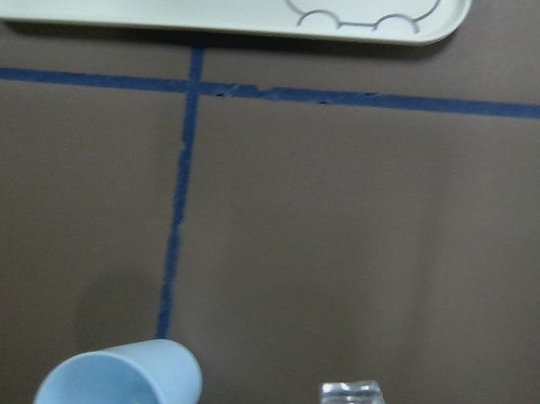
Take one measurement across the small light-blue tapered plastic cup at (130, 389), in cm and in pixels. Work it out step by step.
Actual size ~ 9.8 cm
Edge pixels: (39, 389), (200, 389)
Size in the image = 200 - 39 = 161 px
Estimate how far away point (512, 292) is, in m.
0.312
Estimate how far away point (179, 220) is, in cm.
34.4
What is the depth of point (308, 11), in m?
0.343
